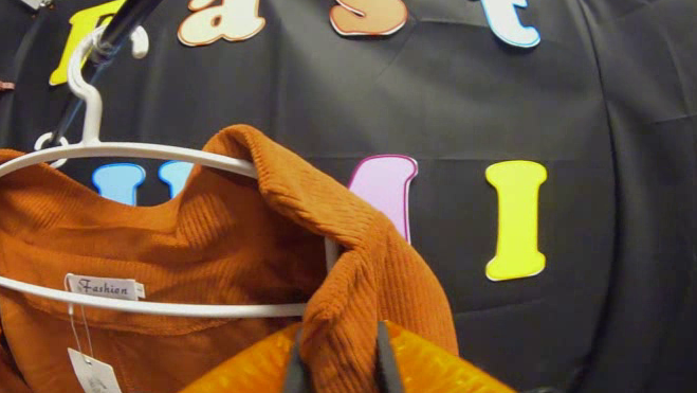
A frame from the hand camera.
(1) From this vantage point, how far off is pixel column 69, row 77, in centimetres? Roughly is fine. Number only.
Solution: 14
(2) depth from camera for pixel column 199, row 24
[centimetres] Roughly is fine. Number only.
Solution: 71
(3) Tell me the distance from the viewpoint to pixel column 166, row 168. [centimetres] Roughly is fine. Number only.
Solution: 64
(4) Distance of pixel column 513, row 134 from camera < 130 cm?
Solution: yes
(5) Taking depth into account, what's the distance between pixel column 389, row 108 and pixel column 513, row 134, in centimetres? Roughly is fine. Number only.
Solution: 29
